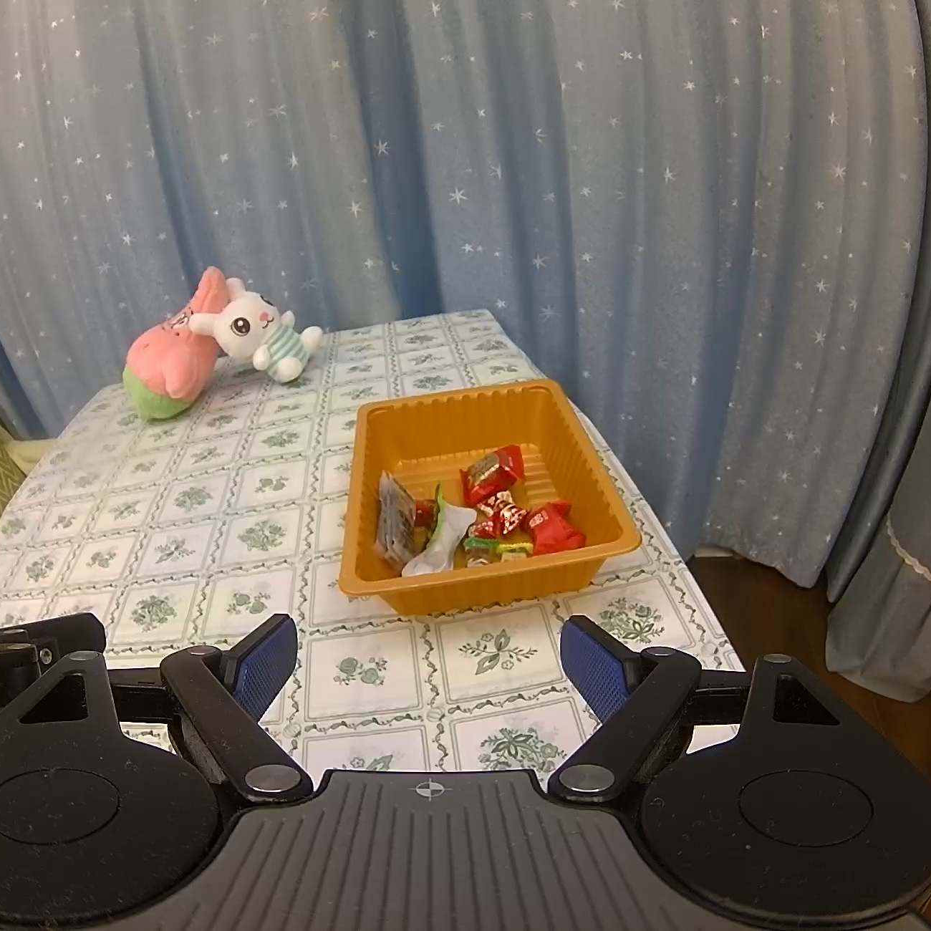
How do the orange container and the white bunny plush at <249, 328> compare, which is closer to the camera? the orange container
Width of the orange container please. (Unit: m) approximately 0.214 m
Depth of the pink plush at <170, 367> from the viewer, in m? approximately 0.693 m
